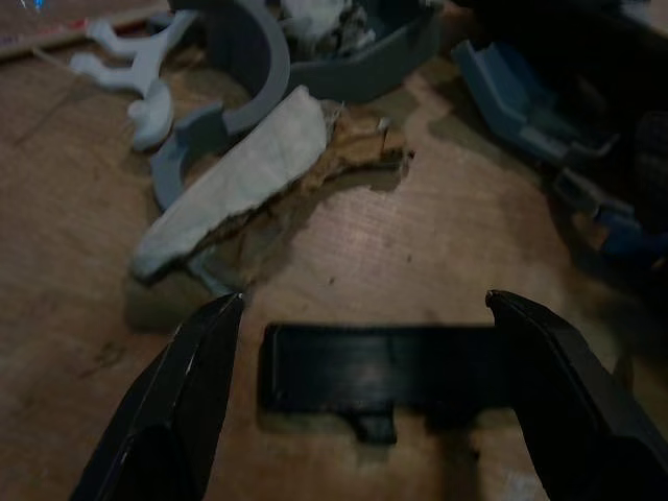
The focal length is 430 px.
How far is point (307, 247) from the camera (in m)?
0.153
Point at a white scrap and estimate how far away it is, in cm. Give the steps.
Location: (277, 153)
Edge pixels: (142, 278), (322, 110)
Span in pixels = √((322 − 142)² + (278 − 110)²) = 246 px
Physical span ≈ 8.1 cm
Distance from the camera = focal length × physical span ÷ span in pixels = 430 × 8.1 ÷ 246 = 14.2 cm
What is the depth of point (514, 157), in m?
0.200
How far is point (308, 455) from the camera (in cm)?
11.4
